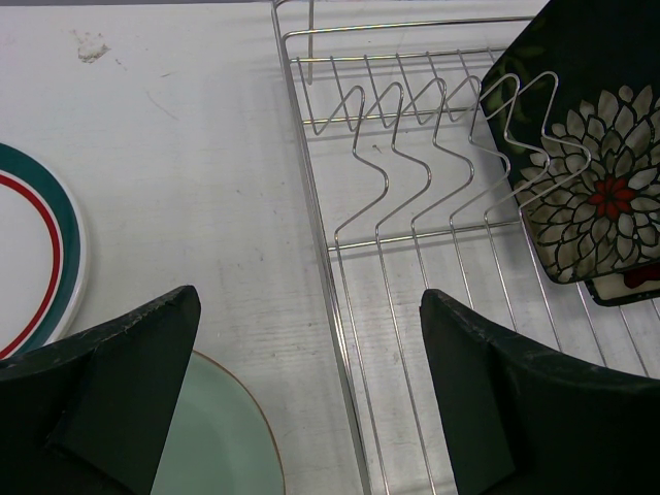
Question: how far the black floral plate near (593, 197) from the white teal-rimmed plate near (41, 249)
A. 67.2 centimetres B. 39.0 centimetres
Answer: B

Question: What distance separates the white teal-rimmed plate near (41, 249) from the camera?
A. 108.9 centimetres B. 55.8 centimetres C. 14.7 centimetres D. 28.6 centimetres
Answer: D

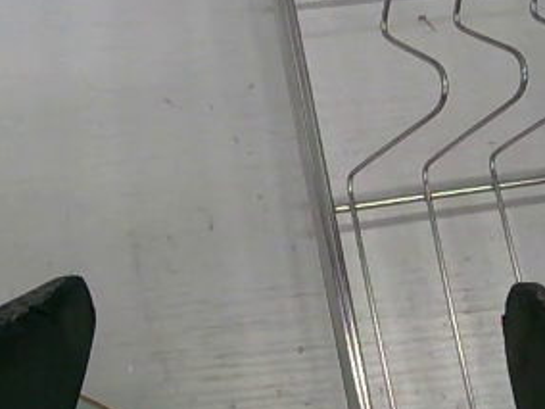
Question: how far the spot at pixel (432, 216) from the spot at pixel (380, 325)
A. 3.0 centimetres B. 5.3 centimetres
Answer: B

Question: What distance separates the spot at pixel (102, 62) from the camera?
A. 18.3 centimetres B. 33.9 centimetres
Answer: B

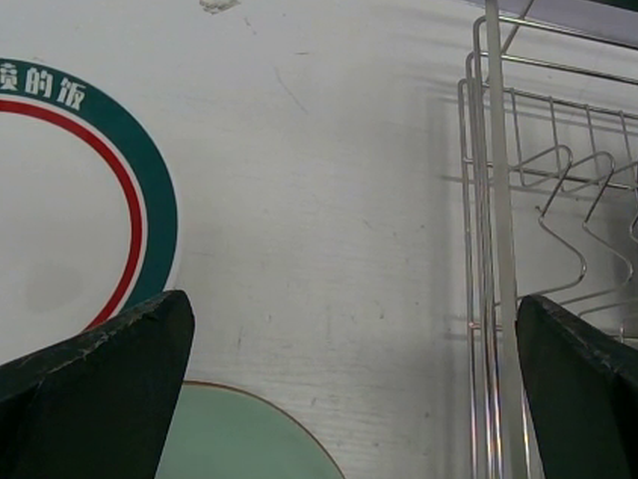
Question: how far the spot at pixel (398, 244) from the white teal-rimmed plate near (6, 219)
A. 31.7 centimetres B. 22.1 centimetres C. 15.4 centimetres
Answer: B

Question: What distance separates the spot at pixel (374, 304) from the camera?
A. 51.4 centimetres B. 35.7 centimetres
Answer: B

